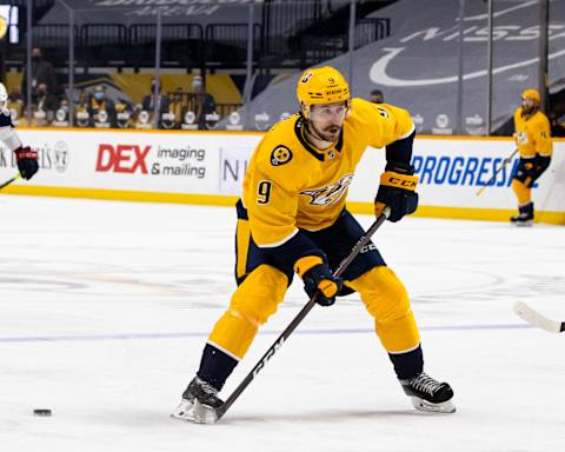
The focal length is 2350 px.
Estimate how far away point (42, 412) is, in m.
7.727
